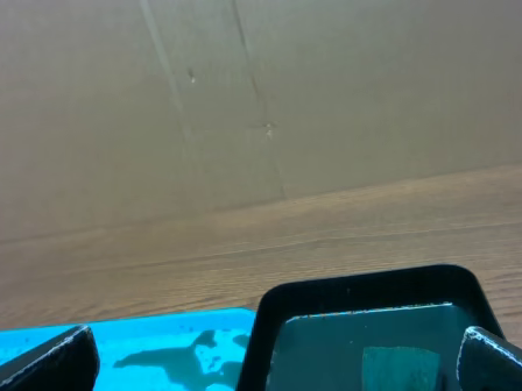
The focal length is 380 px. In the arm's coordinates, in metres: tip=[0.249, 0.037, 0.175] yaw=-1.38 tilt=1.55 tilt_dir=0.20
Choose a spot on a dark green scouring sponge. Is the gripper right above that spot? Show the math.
Dark green scouring sponge: at (402, 379)
Spot straight below the gripper: below the picture
Offset right in the picture ≈ 0.046 m
Offset up in the picture ≈ 0.107 m
Picture right, in the arm's axes = (cos(yaw), sin(yaw)) = (cos(-1.38), sin(-1.38)) = (0.190, -0.982)
Picture up, in the arm's axes = (-sin(yaw), cos(yaw)) = (0.982, 0.190)
Move = offset right × picture right + offset up × picture up = 0.046 × (0.190, -0.982) + 0.107 × (0.982, 0.190) = (0.114, -0.025) m
Goal = tip + move = (0.249, 0.037) + (0.114, -0.025) = (0.363, 0.012) m
Distance to move = √(0.114² + (-0.025)²) = 0.117 m
Lined up (within 0.02 m)? 0.117 ≥ 0.02, so no
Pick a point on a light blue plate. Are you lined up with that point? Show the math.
Light blue plate: at (171, 355)
Spot straight below the gripper: below the picture
Offset right in the picture ≈ -0.156 m
Offset up in the picture ≈ 0.202 m
Picture right, in the arm's axes = (cos(yaw), sin(yaw)) = (cos(-1.38), sin(-1.38)) = (0.190, -0.982)
Picture up, in the arm's axes = (-sin(yaw), cos(yaw)) = (0.982, 0.190)
Move = offset right × picture right + offset up × picture up = -0.156 × (0.190, -0.982) + 0.202 × (0.982, 0.190) = (0.169, 0.192) m
Goal = tip + move = (0.249, 0.037) + (0.169, 0.192) = (0.418, 0.229) m
Distance to move = √(0.169² + 0.192²) = 0.256 m
Lined up (within 0.02 m)? 0.256 ≥ 0.02, so no
